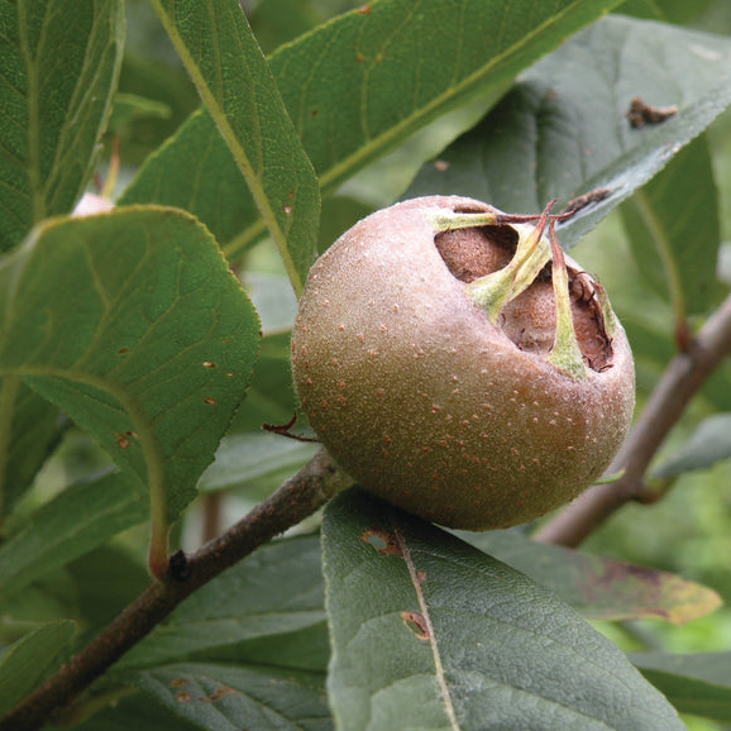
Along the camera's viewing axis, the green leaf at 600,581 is 194 millimeters out.
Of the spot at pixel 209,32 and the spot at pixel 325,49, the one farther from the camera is the spot at pixel 325,49.
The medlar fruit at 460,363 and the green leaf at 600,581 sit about 62 millimeters from each other.
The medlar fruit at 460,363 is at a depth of 142 millimeters.
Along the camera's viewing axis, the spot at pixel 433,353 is 142 millimeters out.
